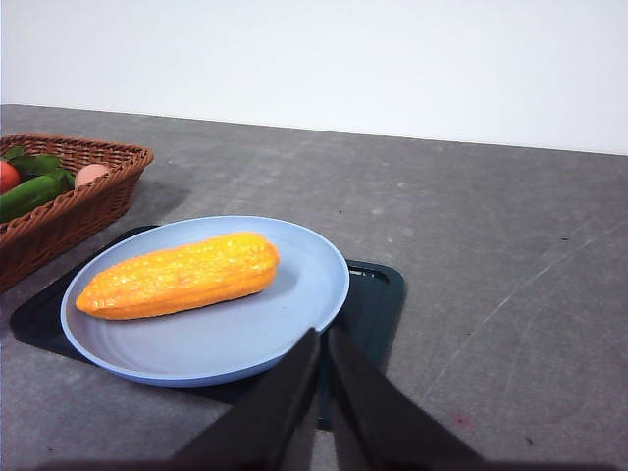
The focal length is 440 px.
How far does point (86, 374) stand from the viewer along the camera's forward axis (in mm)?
284

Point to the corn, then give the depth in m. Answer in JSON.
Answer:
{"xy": [180, 274], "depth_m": 0.304}

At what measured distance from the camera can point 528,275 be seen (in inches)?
14.90

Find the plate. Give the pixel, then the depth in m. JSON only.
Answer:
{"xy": [303, 294], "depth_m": 0.342}

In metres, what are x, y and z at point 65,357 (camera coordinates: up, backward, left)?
(-0.083, -0.297, 0.171)

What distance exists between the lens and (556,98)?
613 mm

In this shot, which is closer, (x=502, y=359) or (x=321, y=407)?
(x=321, y=407)

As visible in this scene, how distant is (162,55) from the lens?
2.394ft

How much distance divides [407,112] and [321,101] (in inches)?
5.35

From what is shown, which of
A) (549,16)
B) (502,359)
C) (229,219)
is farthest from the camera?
(549,16)

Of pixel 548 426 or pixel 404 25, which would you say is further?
pixel 404 25

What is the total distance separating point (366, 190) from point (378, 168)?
0.250ft

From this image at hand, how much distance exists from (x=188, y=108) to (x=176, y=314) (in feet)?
1.756

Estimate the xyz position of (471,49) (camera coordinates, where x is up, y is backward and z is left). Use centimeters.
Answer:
(25.4, -61.1, -20.6)

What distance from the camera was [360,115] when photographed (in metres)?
0.693

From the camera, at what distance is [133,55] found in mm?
743

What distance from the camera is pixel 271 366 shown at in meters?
0.259

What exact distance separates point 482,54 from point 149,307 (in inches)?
21.46

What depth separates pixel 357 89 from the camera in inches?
26.56
